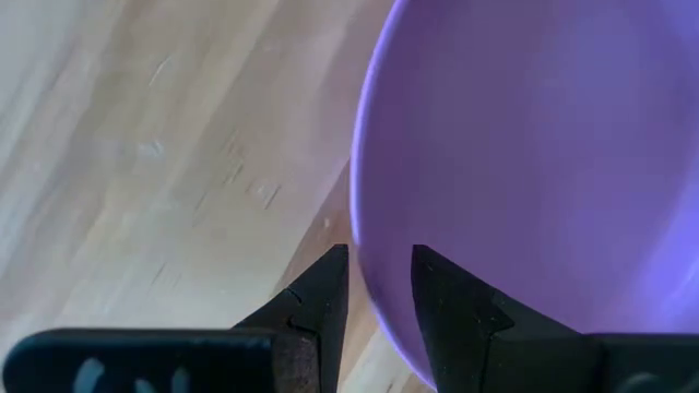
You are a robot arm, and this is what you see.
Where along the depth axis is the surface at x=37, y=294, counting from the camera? 10.0 cm
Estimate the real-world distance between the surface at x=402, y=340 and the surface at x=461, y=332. 4.9 cm
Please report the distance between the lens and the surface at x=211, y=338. 3.5 cm
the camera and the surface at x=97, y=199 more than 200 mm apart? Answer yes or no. No
